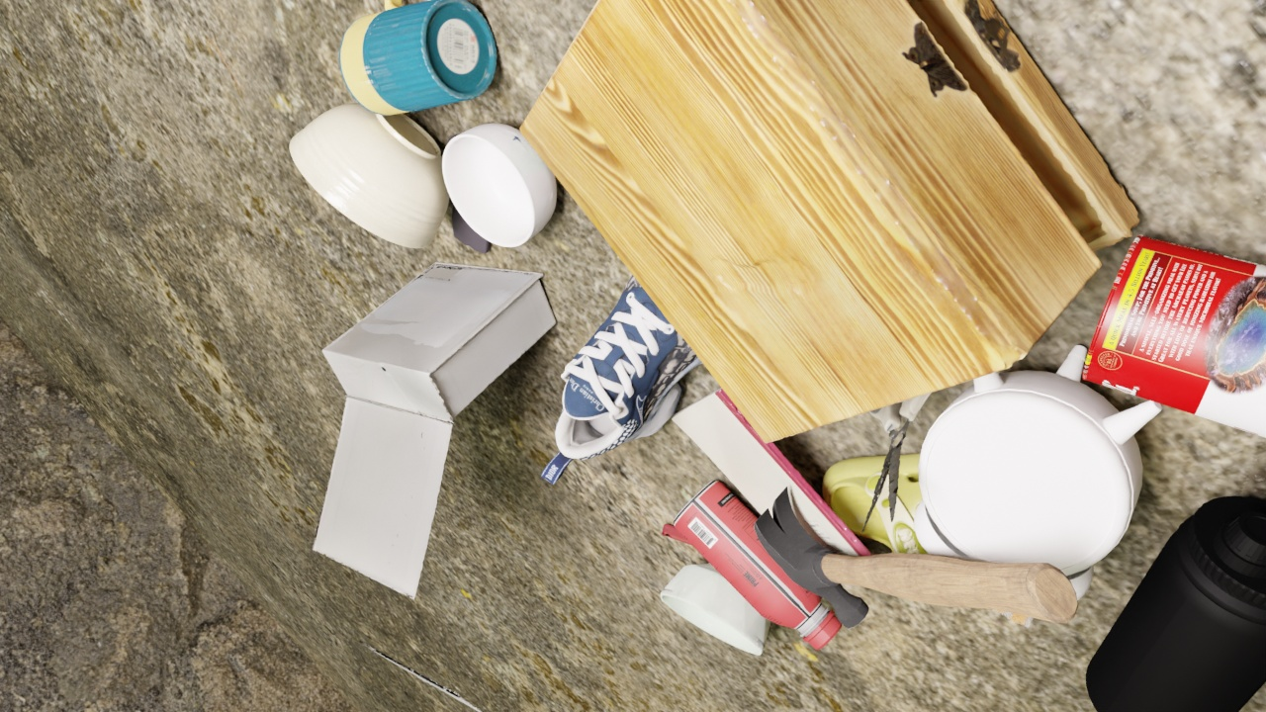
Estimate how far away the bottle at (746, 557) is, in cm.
85.0
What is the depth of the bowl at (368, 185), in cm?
82.2
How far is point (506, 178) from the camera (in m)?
0.758
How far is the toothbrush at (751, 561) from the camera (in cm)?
91.8
